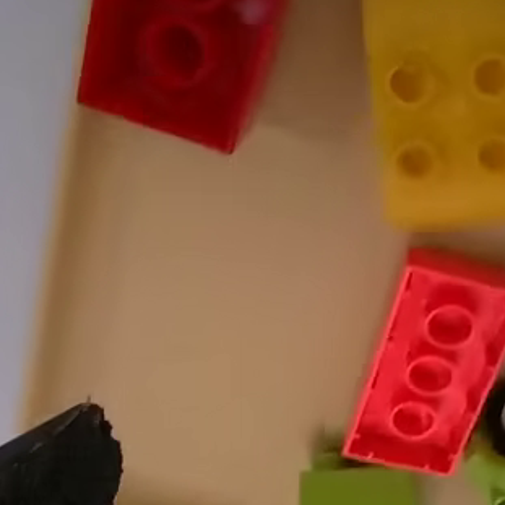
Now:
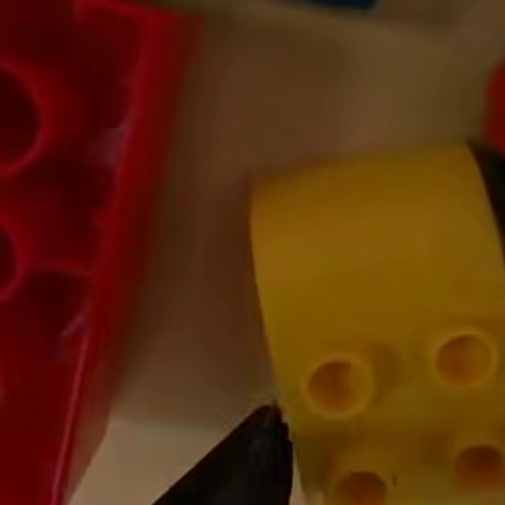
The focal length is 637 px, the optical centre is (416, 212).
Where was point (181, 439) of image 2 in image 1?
[298, 141]
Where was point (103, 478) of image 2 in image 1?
[246, 162]
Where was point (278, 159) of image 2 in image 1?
out of view
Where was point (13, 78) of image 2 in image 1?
out of view
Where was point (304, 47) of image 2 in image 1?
out of view
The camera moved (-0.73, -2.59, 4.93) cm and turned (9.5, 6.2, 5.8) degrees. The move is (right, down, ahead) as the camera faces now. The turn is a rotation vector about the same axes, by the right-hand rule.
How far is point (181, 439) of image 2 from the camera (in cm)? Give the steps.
Same point in image 1: (298, 141)
Lens distortion: small
Corrected for the turn = (298, 141) rotated by (-9.5, -6.2, -5.8) degrees = (224, 263)
Parallax in y = 263 - 439 = -176 px
Pixels from centre = 263 - 212 = 51 px
Depth = (focal length * move down - pixels from centre * move ahead) / parallax = (637 * (-2.59) - 51 * 4.93) / (-176) = (-1649.83 - 251.43) / (-176) = -1901.26 / (-176) = 10.8 cm
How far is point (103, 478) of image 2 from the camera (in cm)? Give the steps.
Same point in image 1: (246, 162)
Lens distortion: small
Corrected for the turn = (246, 162) rotated by (-9.5, -6.2, -5.8) degrees = (170, 290)
Parallax in y = 290 - 478 = -188 px
Pixels from centre = 290 - 212 = 78 px
Depth = (focal length * move down - pixels from centre * move ahead) / parallax = (637 * (-2.59) - 78 * 4.93) / (-188) = (-1649.83 - 384.54) / (-188) = -2034.37 / (-188) = 10.8 cm
